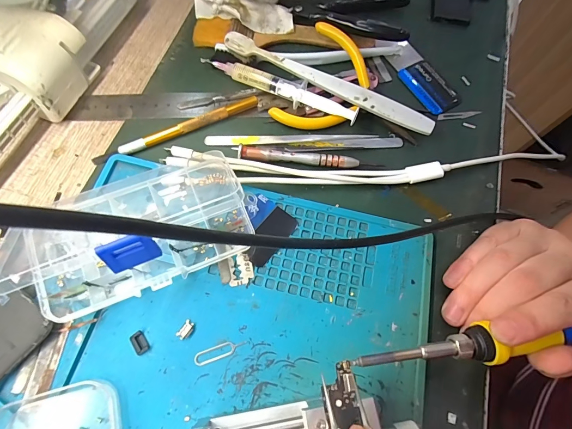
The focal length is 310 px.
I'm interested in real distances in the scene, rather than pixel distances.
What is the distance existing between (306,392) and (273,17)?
1.016 ft

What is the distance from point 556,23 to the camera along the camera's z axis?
27.96 inches

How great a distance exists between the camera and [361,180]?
0.783ft

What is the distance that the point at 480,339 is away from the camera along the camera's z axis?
0.574 feet

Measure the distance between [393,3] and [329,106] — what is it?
5.90 inches

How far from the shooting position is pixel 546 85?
2.179ft

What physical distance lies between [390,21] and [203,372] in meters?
0.342

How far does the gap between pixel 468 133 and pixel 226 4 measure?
0.808 ft

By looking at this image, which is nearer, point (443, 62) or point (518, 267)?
point (518, 267)

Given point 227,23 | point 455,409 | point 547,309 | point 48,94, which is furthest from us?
point 227,23

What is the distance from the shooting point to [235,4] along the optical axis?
0.291 m

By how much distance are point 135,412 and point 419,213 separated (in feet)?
0.745

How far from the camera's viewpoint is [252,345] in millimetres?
198

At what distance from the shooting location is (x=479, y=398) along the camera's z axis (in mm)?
192

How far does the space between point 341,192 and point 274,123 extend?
3.18 inches

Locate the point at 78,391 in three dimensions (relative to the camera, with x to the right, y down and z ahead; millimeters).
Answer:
(-120, 102, 181)

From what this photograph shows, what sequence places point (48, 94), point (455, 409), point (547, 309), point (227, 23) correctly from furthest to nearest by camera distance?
point (227, 23), point (48, 94), point (455, 409), point (547, 309)

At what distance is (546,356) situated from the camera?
17.1 cm

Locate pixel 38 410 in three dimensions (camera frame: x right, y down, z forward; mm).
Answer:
(-139, 110, 176)

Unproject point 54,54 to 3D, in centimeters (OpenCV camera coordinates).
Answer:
(-16.4, -11.3, 22.2)

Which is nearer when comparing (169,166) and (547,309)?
(547,309)

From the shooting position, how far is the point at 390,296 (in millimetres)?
212

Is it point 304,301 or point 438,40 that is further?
point 438,40
